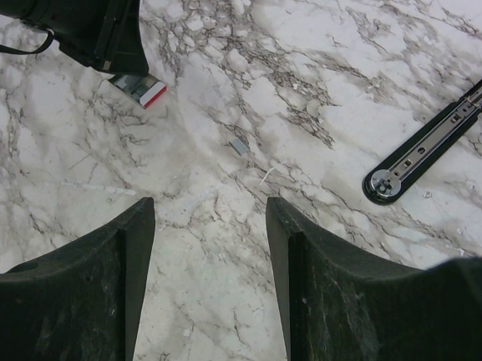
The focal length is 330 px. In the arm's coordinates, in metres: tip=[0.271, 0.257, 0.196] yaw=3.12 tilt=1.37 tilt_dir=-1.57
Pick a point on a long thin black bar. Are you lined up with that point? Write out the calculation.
Long thin black bar: pixel (433, 140)
Spot straight below the gripper: (233, 271)
Gap right in the image ≈ 0.202 m
Gap up in the image ≈ 0.114 m
Image right, in the arm's axes = (cos(yaw), sin(yaw)) = (cos(3.12), sin(3.12)) = (-1.000, 0.022)
Image up, in the arm's axes = (-sin(yaw), cos(yaw)) = (-0.022, -1.000)
Move = gap right × image right + gap up × image up = 0.202 × (-1.000, 0.022) + 0.114 × (-0.022, -1.000) = (-0.205, -0.110) m
Target = tip + move = (0.271, 0.257) + (-0.205, -0.110) = (0.066, 0.147) m
Distance to move = √((-0.205)² + (-0.110)²) = 0.233 m
Lined up (within 0.02 m)? 0.233 ≥ 0.02, so no
